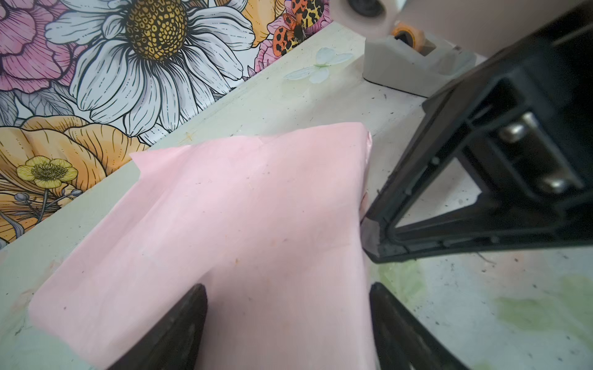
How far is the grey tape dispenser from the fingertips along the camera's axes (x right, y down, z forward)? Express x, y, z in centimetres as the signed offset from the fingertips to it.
(13.2, -17.2, 14.9)
